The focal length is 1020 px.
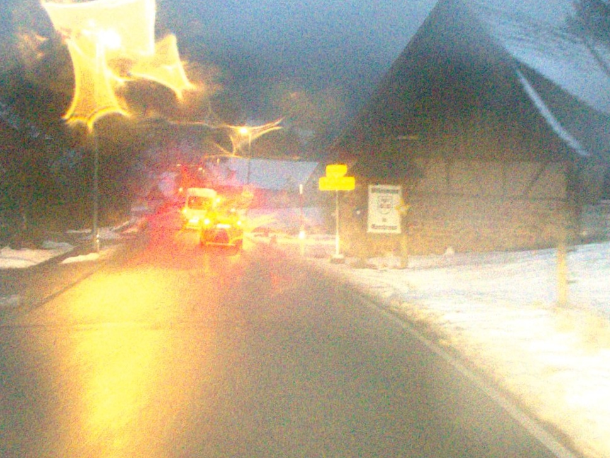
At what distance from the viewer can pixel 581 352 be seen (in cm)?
1021

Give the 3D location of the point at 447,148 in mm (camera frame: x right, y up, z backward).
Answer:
(4752, 2545, -33566)

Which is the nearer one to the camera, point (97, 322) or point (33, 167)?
point (97, 322)

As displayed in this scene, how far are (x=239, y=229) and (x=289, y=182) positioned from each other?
9.98m

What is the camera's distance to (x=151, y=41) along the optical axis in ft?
174

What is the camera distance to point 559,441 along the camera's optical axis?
272 inches

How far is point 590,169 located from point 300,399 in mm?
26134

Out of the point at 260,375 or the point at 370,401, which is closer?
the point at 370,401

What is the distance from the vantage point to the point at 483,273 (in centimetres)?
2212

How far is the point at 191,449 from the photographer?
671 centimetres

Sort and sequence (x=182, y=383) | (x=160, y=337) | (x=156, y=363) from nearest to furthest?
(x=182, y=383)
(x=156, y=363)
(x=160, y=337)

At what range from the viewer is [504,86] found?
3239 cm

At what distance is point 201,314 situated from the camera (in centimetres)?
1449

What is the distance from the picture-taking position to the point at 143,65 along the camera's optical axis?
173ft

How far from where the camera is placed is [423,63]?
34.1 metres

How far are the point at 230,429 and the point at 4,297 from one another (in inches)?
443

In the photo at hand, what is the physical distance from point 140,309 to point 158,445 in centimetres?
945

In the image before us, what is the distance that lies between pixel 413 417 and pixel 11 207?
3509cm

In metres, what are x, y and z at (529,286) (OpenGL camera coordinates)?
(4.26, -1.05, -19.07)

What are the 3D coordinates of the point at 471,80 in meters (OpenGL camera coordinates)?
(5.49, 4.64, -33.13)

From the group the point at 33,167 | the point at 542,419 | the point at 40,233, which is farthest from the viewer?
the point at 40,233

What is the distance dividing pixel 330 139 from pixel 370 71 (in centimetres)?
229

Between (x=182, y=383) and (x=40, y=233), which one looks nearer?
(x=182, y=383)
